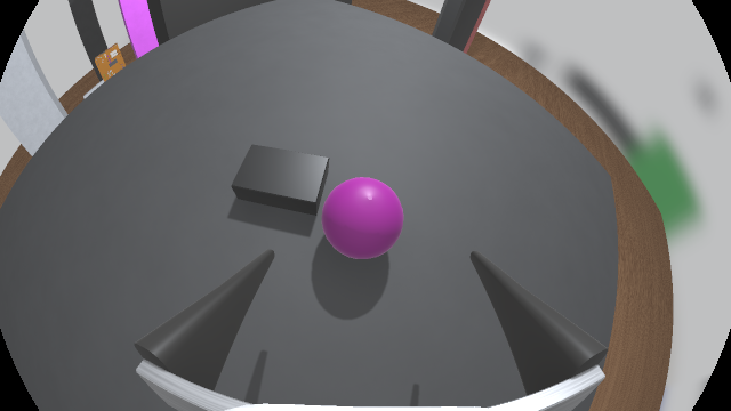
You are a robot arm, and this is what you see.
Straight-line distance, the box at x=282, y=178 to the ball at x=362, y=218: 8.7 centimetres.
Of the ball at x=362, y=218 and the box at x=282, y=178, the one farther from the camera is the box.
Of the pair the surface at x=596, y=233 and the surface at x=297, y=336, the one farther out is the surface at x=596, y=233.
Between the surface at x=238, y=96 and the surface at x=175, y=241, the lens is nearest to the surface at x=175, y=241.
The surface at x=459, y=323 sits 18.1 centimetres from the camera.
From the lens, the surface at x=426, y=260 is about 20.5 centimetres away.
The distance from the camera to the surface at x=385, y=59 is 36.9 centimetres.
